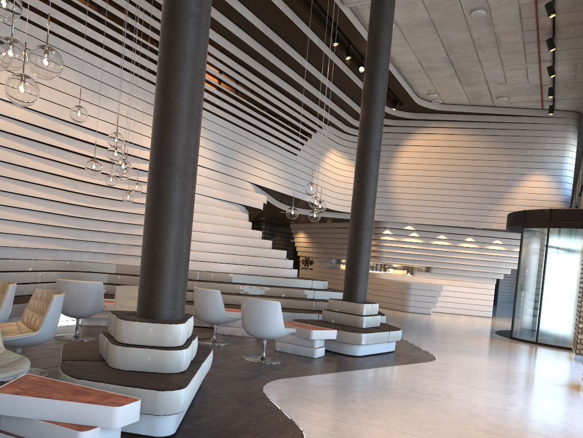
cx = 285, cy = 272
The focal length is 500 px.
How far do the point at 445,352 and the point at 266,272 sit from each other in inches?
142

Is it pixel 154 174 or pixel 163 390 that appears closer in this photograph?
pixel 163 390

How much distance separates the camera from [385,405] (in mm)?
4626

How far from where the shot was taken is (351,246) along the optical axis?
775 cm

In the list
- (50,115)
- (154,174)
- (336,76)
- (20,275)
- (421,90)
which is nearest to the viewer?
(154,174)

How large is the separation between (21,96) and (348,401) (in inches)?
139

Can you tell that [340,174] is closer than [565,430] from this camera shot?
No

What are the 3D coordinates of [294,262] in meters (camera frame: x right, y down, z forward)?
(0.36, -0.43, 20.23)

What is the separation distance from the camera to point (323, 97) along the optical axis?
13.0 m

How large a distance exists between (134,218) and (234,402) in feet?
17.1

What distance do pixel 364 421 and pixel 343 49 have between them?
360 inches

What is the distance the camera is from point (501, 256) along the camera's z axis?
15.8 metres

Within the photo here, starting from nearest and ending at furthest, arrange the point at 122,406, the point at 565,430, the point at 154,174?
the point at 122,406, the point at 154,174, the point at 565,430

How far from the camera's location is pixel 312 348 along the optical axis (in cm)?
664

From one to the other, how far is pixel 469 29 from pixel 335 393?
8.51 meters

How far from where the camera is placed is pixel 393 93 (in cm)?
1385

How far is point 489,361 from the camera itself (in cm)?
766

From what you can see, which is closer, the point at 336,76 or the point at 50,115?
the point at 50,115

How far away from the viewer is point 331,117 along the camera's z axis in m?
14.1

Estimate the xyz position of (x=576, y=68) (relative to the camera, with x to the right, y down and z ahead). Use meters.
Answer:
(6.55, -4.61, 11.30)

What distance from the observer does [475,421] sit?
173 inches

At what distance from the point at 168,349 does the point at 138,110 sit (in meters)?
5.61

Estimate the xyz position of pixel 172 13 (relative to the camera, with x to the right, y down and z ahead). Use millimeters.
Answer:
(-848, -1949, 3770)
